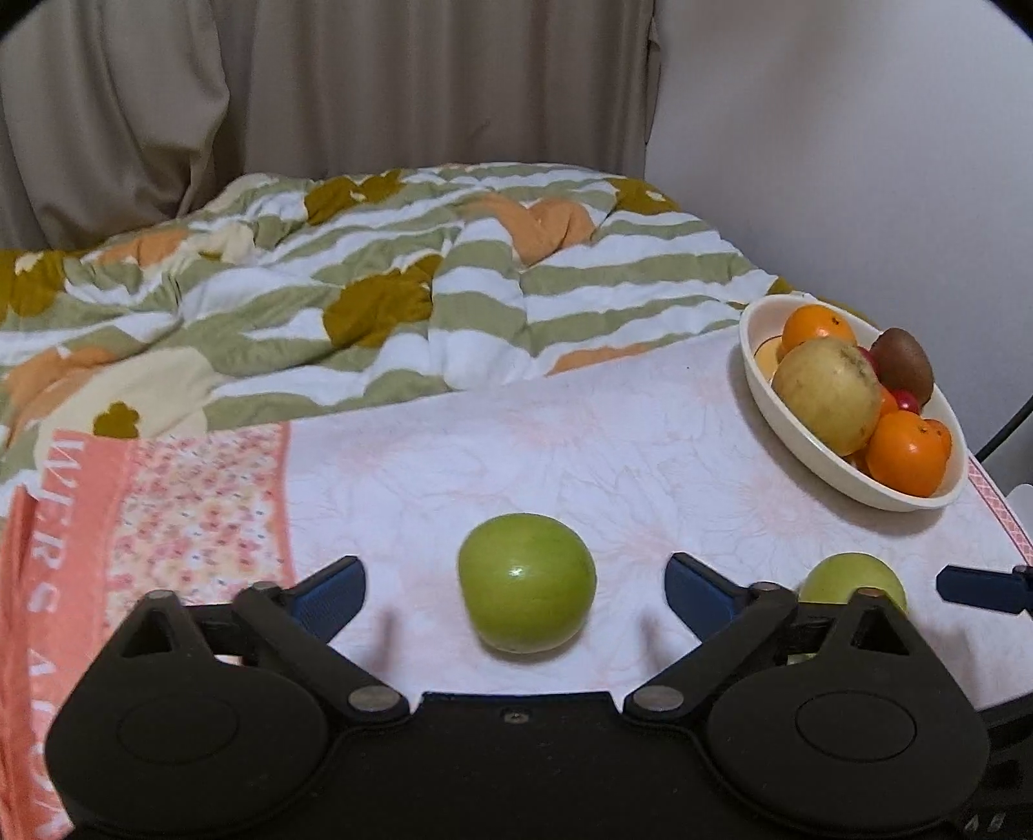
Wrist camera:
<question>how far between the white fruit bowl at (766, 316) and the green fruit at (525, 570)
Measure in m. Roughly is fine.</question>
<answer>approximately 0.27 metres</answer>
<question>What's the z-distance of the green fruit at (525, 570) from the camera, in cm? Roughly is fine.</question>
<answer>approximately 15 centimetres</answer>
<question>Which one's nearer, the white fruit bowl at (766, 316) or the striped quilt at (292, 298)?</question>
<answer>the white fruit bowl</answer>
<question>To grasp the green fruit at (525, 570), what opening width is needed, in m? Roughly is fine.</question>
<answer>approximately 0.05 metres</answer>
